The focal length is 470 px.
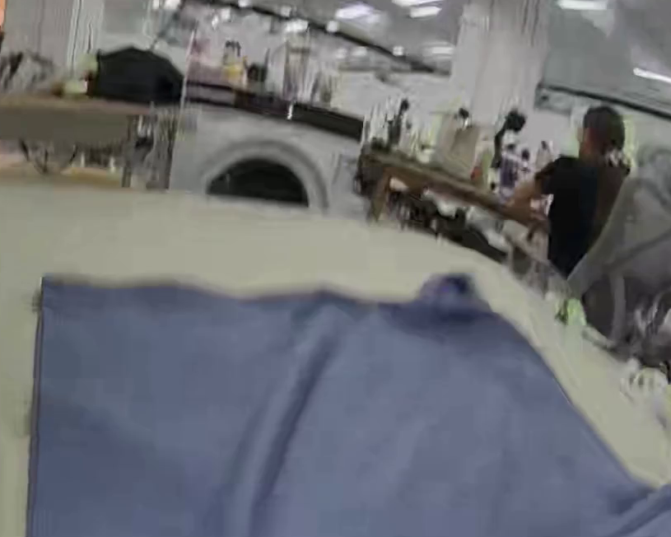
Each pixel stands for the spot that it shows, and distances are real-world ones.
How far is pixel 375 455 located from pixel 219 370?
0.429 feet

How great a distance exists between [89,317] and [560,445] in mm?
458

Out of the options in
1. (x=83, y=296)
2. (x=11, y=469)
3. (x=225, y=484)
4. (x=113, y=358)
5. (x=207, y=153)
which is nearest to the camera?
(x=11, y=469)

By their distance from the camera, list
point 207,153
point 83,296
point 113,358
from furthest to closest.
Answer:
1. point 207,153
2. point 83,296
3. point 113,358

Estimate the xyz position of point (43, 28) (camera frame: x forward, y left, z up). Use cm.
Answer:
(458.2, 314.4, 317.2)

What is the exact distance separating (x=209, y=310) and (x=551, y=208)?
1642 millimetres

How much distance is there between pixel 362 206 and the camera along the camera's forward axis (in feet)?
5.431

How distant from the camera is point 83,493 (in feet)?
0.604

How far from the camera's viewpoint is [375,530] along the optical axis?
0.804 feet

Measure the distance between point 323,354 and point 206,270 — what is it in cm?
21.1

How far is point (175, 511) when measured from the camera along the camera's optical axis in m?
0.202

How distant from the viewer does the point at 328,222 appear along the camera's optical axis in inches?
44.07

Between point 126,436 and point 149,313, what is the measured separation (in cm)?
16.2

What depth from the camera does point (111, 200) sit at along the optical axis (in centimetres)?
80.7

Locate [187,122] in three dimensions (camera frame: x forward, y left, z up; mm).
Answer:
(1270, 389, 428)

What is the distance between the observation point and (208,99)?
1.291 m

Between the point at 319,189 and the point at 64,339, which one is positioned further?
the point at 319,189

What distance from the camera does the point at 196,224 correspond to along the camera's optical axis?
0.772 m

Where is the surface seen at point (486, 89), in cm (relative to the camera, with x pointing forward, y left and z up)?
(651.0, -229.6, 256.8)

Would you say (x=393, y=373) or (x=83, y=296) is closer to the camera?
(x=83, y=296)

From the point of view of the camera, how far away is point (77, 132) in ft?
3.532

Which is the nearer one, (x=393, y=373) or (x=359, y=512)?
(x=359, y=512)

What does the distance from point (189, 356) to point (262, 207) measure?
2.590 feet
